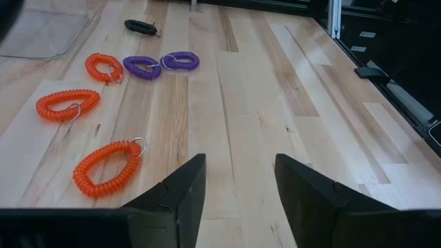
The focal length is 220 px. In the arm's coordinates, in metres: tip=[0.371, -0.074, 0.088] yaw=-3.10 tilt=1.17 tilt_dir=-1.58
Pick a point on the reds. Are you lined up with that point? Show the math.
Reds: pixel (107, 169)
Spot straight below the gripper: (221, 242)
Gap right in the picture ≈ -0.110 m
Gap up in the picture ≈ 0.057 m
Picture right, in the arm's axes = (cos(yaw), sin(yaw)) = (cos(-3.10), sin(-3.10)) = (-0.999, -0.042)
Picture up, in the arm's axes = (-sin(yaw), cos(yaw)) = (0.042, -0.999)
Move = gap right · picture right + gap up · picture up = -0.110 · (-0.999, -0.042) + 0.057 · (0.042, -0.999) = (0.112, -0.052) m
Goal = tip + move = (0.371, -0.074) + (0.112, -0.052) = (0.483, -0.126) m
Length of the move = √(0.112² + (-0.052)²) = 0.123 m
Lined up (within 0.02 m)? 0.123 ≥ 0.02, so no
